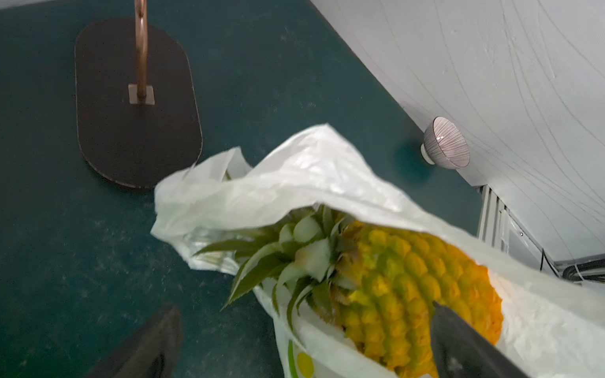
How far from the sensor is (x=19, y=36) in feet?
0.918

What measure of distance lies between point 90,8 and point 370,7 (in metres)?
0.507

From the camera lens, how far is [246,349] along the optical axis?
0.291 m

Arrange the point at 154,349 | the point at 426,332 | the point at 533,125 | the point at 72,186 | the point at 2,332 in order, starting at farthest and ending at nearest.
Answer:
the point at 533,125, the point at 72,186, the point at 2,332, the point at 426,332, the point at 154,349

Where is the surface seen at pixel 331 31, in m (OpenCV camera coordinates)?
(0.064, -0.327, 0.566)

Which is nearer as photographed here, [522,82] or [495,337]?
[495,337]

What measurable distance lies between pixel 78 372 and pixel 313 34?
1.874 feet

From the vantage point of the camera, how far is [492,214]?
0.634 m

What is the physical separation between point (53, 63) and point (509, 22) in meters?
0.690

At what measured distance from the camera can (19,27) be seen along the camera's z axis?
0.282 meters

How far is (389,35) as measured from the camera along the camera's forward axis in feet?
1.882

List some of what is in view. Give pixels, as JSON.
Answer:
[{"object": "pineapple", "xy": [401, 291]}]

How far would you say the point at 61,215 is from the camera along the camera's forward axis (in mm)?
252

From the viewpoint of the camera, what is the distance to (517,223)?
2.221 feet

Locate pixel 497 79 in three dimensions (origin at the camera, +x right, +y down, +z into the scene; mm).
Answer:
(395, -208, 521)

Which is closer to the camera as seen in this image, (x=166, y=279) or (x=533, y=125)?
(x=166, y=279)

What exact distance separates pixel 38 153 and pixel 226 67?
243mm

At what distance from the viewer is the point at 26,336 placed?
0.720 ft
